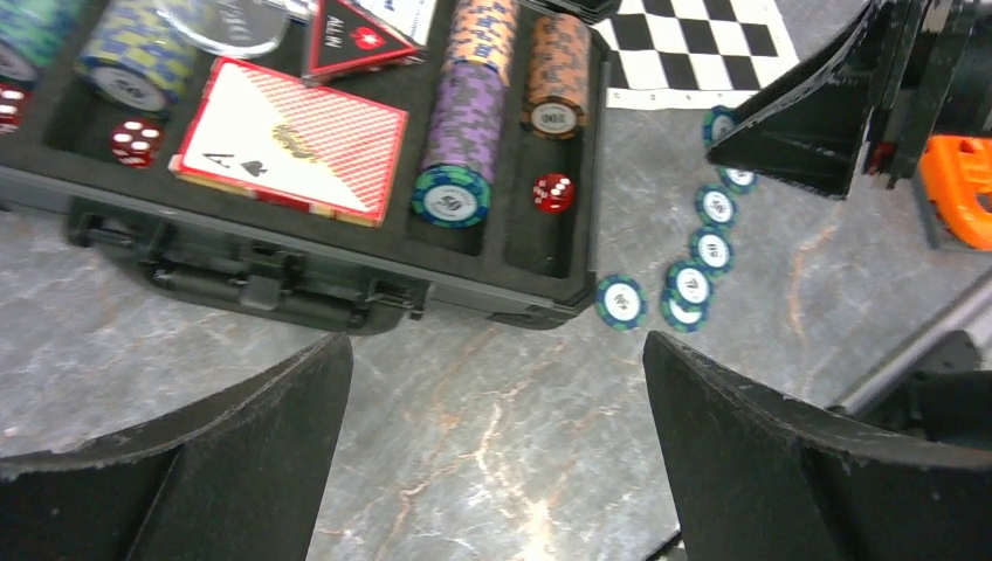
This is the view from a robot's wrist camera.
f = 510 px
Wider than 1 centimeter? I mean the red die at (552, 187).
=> yes
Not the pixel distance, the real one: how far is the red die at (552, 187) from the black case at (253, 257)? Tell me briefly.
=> My estimate is 16.4 centimeters.
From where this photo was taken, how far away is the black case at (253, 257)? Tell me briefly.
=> Maybe 22.5 centimeters.
